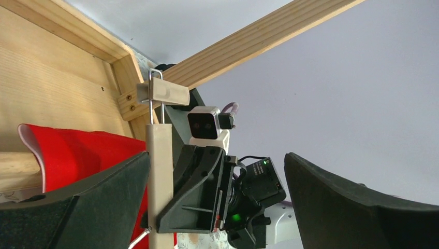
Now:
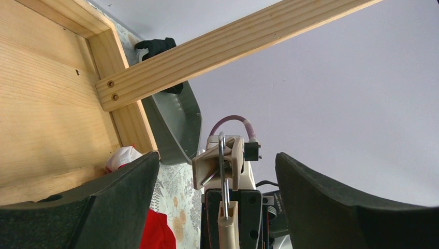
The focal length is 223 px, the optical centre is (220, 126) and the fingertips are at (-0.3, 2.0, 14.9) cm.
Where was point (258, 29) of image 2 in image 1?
[248, 40]
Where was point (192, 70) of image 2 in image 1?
[195, 79]
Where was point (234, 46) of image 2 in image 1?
[228, 56]
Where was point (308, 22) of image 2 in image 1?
[290, 30]
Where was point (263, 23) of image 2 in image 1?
[252, 34]
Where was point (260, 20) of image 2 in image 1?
[249, 33]
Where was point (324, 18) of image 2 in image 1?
[304, 25]
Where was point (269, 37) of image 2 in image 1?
[258, 46]
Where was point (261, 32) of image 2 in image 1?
[251, 42]
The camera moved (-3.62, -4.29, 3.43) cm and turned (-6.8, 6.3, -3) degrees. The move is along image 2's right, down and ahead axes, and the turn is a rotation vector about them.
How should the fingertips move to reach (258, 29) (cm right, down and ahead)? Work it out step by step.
Match in image 1: (248, 40)
Lens distortion: small
With the camera's turn undone = (248, 40) rotated by (6.8, -6.3, 3) degrees = (230, 10)
Disparity in x = 230 - 258 = -28 px
Pixels from centre = 230 - 220 = 10 px
Depth = (focal length · move right - pixels from centre · move ahead) / disparity = (223 · (-3.62) - 10 · 3.43) / (-28) = (-807.26 - 34.3) / (-28) = -841.56 / (-28) = 30.1 cm
Right of the camera = (x - centre x) · depth / focal length = (258 - 220) · 30.1 / 223 = 5.1 cm
Down from the camera = (y - centre y) · depth / focal length = (29 - 126) · 30.1 / 223 = -13.1 cm
From the fingertips = (right, down, depth) - fingertips = (5.1, -13.1, 30.1) - (-0.3, 2.0, 14.9) = (5.4, -15.1, 15.2) cm
Between the fingers? no
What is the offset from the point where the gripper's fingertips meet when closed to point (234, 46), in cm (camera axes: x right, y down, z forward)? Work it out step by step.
Match in image 1: (228, 56)
Lens distortion: small
With the camera's turn undone = (228, 56) rotated by (6.8, -6.3, 3) degrees = (208, 25)
Disparity in x = 208 - 234 = -26 px
Pixels from centre = 208 - 220 = -12 px
Depth = (focal length · move right - pixels from centre · move ahead) / disparity = (223 · (-3.62) - (-12) · 3.43) / (-26) = (-807.26 - (-41.16)) / (-26) = -766.1 / (-26) = 29.5 cm
Right of the camera = (x - centre x) · depth / focal length = (234 - 220) · 29.5 / 223 = 1.9 cm
Down from the camera = (y - centre y) · depth / focal length = (46 - 126) · 29.5 / 223 = -10.6 cm
From the fingertips = (right, down, depth) - fingertips = (1.9, -10.6, 29.5) - (-0.3, 2.0, 14.9) = (2.2, -12.6, 14.6) cm
Between the fingers? no
